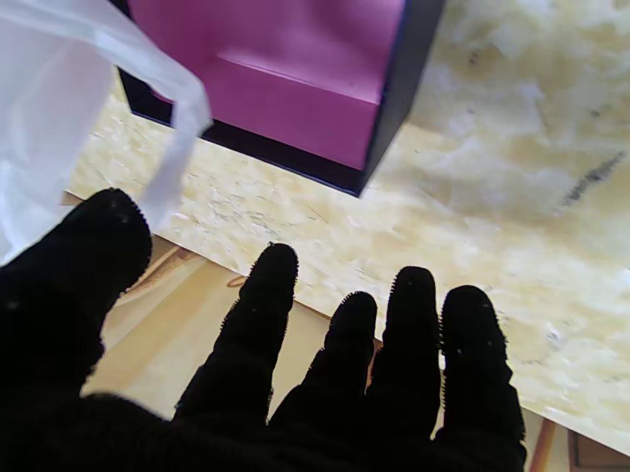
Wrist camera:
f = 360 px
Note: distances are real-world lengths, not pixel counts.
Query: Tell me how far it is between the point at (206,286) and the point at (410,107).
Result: 0.307 metres
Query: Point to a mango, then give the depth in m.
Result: This photo doesn't show any mango.
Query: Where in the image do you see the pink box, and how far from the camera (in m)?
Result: (293,78), 0.212 metres
